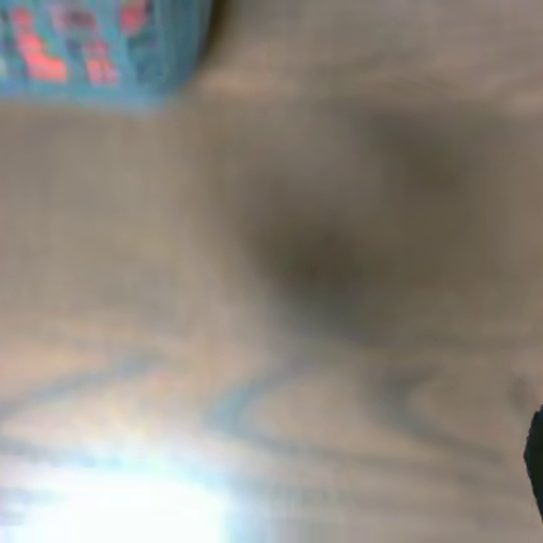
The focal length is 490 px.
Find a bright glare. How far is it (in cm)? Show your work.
Position in the image: (122, 507)
Edge pixels: (36, 508), (225, 508)
Size in pixels = 225 - 36 = 189 px
Real size ~ 10.5 cm
Distance from the camera = focal length * real size / size in pixels = 490 * 10.5 / 189 = 27.2 cm
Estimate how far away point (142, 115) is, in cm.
33.5
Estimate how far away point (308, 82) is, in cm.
34.3
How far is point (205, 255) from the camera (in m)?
0.309
